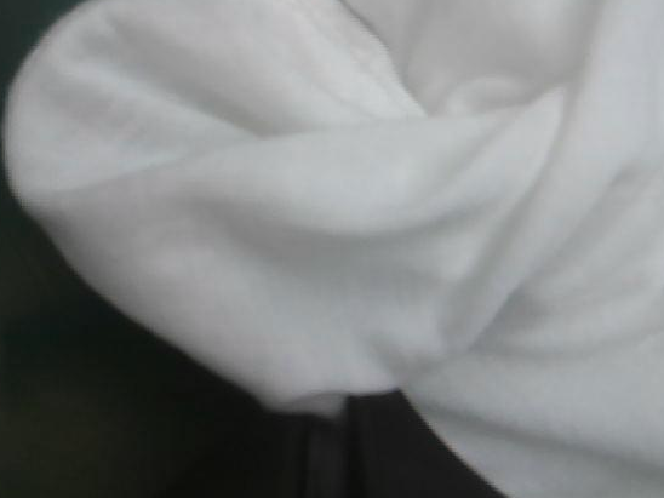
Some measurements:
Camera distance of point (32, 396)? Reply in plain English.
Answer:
In camera coordinates, point (32, 396) has a depth of 11.1 centimetres.
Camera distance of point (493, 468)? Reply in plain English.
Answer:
In camera coordinates, point (493, 468) has a depth of 12.5 centimetres.
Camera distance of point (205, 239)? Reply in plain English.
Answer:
In camera coordinates, point (205, 239) has a depth of 10.4 centimetres.
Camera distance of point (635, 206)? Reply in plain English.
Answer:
In camera coordinates, point (635, 206) has a depth of 11.9 centimetres.
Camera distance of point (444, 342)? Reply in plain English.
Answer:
In camera coordinates, point (444, 342) has a depth of 11.5 centimetres.
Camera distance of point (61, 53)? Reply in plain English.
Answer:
In camera coordinates, point (61, 53) has a depth of 9.8 centimetres.
